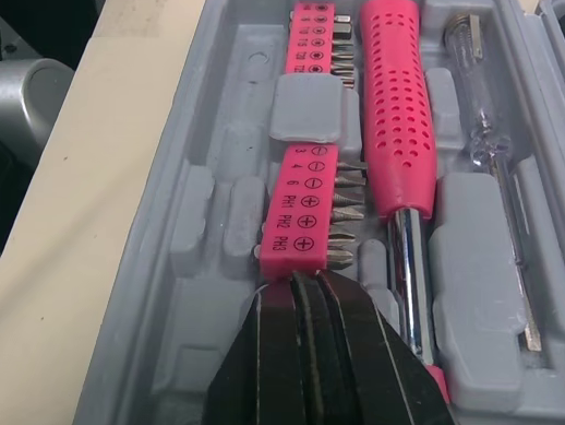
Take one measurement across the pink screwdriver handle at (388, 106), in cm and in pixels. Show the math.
Real size ≈ 2.1 cm
Edges: (364, 107), (429, 105)
Size in pixels = √((429 − 364)² + (107 − 105)²) = 65 px
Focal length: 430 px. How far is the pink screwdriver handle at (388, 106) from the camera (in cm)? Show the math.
Depth = focal length × real size ÷ size in pixels = 430 × 2.1 ÷ 65 = 13.9 cm
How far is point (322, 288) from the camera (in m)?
0.088
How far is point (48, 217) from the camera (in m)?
0.142
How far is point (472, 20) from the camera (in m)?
0.159
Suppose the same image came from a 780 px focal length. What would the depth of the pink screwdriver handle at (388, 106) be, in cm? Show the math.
Depth = focal length × real size ÷ size in pixels = 780 × 2.1 ÷ 65 = 25.2 cm
